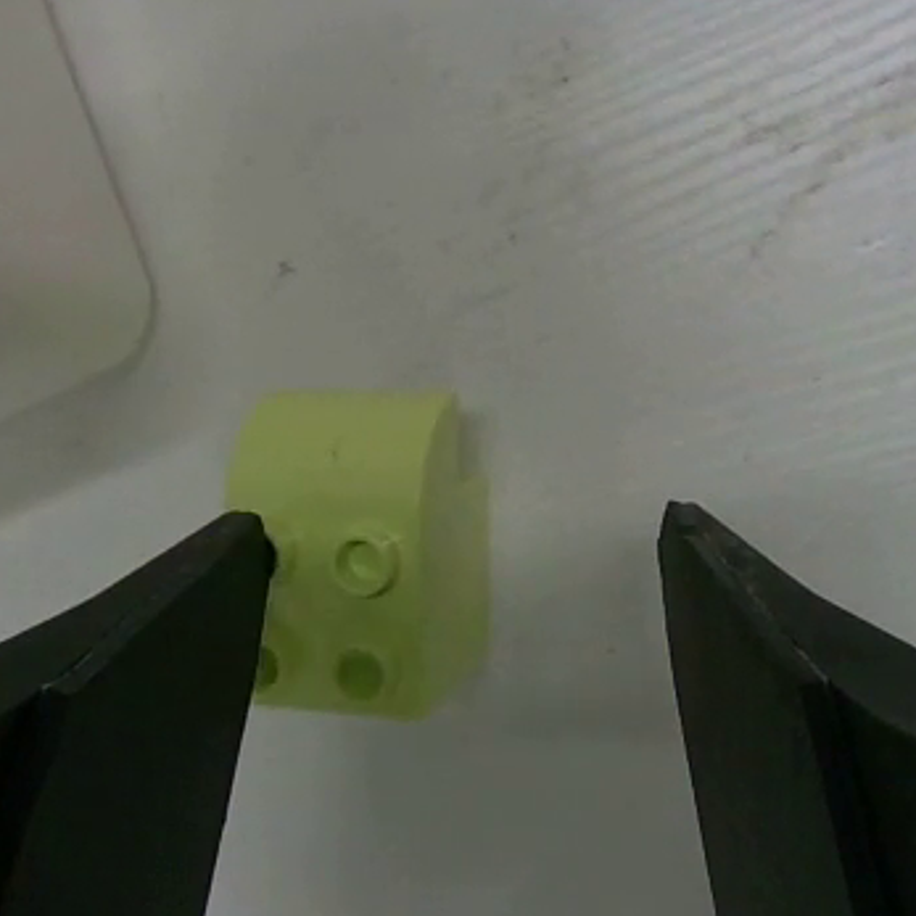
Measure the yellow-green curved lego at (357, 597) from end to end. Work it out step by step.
Actual size ≈ 4.5 cm
Opposite edges: (357, 394), (357, 711)
Apparent size = 711 − 394 = 317 px
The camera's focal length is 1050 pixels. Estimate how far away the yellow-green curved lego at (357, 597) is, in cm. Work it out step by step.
Distance from the camera = focal length × actual size ÷ apparent size = 1050 × 4.5 ÷ 317 = 14.9 cm
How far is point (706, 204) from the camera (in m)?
0.174
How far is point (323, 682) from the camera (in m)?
0.147
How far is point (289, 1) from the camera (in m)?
0.190
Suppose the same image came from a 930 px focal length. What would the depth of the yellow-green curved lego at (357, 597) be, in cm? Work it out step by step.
Distance from the camera = focal length × actual size ÷ apparent size = 930 × 4.5 ÷ 317 = 13.2 cm
